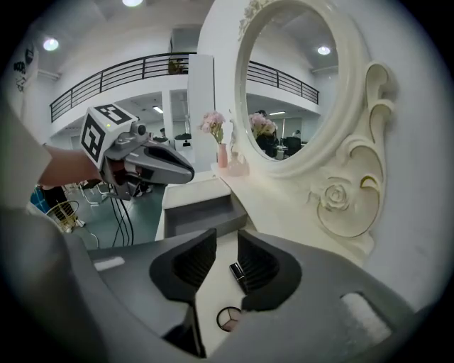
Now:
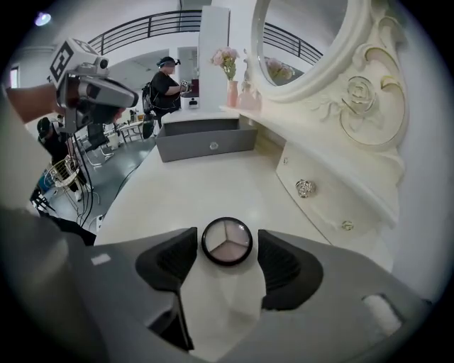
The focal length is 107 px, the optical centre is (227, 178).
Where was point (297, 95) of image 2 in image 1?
[280, 176]
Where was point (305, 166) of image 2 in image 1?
hidden
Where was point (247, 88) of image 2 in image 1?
[235, 156]
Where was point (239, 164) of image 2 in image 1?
[234, 248]
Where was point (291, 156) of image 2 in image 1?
hidden
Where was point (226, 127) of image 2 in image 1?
[220, 202]
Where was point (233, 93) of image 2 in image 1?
[223, 156]
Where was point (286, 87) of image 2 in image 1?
[272, 166]
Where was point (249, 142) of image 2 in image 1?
[241, 223]
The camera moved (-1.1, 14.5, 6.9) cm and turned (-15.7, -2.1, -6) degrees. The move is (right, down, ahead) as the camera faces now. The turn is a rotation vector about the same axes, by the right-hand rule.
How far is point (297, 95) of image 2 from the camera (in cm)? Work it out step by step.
Match in image 1: (280, 176)
Lens distortion: too large to triangulate
Depth ~ 20.1 cm
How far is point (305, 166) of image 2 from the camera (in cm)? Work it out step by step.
Match in image 1: hidden, so can't triangulate
Depth ~ 12.5 cm
